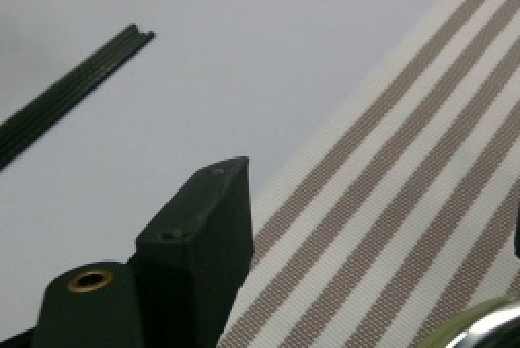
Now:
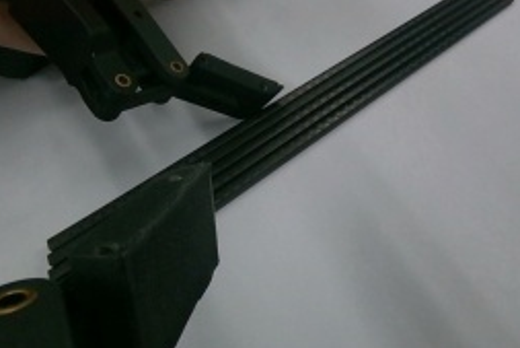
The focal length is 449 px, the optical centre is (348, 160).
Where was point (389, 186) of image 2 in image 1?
[55, 182]
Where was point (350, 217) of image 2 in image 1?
[25, 211]
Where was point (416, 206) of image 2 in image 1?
[72, 191]
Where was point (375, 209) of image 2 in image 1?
[43, 200]
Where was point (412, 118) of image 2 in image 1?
[75, 133]
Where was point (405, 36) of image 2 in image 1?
[74, 77]
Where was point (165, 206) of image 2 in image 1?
on the gripper
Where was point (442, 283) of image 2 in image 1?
[85, 234]
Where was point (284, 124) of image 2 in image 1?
out of view
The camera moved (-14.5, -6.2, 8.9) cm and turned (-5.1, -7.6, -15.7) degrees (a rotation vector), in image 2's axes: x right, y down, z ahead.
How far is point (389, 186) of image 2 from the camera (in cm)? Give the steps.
In image 1: (55, 182)
Lens distortion: small
With the camera's turn undone = (55, 182) rotated by (5.1, 7.6, 15.7) degrees = (141, 75)
Shift in x = 141 - 389 = -248 px
Pixels from centre = 141 - 348 = -207 px
Depth = (focal length * move right - pixels from centre * move ahead) / shift = (449 * (-14.5) - (-207) * 8.9) / (-248) = (-6510.5 - (-1842.3)) / (-248) = -4668.2 / (-248) = 18.8 cm
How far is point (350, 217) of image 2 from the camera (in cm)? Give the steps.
In image 1: (25, 211)
Lens distortion: small
With the camera's turn undone = (25, 211) rotated by (5.1, 7.6, 15.7) degrees = (110, 94)
Shift in x = 110 - 350 = -240 px
Pixels from centre = 110 - 348 = -238 px
Depth = (focal length * move right - pixels from centre * move ahead) / shift = (449 * (-14.5) - (-238) * 8.9) / (-240) = (-6510.5 - (-2118.2)) / (-240) = -4392.3 / (-240) = 18.3 cm
